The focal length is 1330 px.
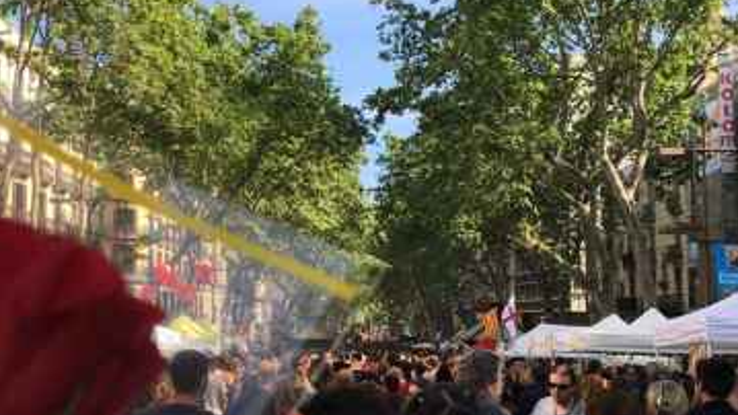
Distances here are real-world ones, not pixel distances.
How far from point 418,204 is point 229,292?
38706 millimetres

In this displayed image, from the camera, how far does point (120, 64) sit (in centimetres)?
2423

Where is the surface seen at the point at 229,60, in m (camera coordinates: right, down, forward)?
(-4.09, -4.30, 38.86)

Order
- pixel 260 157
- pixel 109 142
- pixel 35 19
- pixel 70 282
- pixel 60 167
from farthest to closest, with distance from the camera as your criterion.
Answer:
pixel 260 157 → pixel 35 19 → pixel 109 142 → pixel 60 167 → pixel 70 282

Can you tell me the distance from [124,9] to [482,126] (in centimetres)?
883

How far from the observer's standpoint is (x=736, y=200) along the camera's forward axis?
4753 cm

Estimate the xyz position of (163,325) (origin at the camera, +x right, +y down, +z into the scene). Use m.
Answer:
(-0.15, 0.09, 0.97)

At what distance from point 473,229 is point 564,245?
20.4ft

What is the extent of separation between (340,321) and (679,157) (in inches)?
1451

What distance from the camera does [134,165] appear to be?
1089mm

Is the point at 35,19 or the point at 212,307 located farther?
the point at 35,19

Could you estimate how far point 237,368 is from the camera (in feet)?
3.66

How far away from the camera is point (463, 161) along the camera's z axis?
104 ft

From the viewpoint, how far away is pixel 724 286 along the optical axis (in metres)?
23.7

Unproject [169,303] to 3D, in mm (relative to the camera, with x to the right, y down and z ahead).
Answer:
(-154, 74, 1021)

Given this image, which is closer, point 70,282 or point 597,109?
point 70,282

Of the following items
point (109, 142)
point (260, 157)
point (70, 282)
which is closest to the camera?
point (70, 282)

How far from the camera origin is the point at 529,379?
678 inches

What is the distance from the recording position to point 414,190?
4043cm

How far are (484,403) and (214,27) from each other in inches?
1295

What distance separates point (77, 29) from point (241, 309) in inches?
907

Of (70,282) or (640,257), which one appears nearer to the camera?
(70,282)

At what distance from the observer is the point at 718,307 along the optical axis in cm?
1247
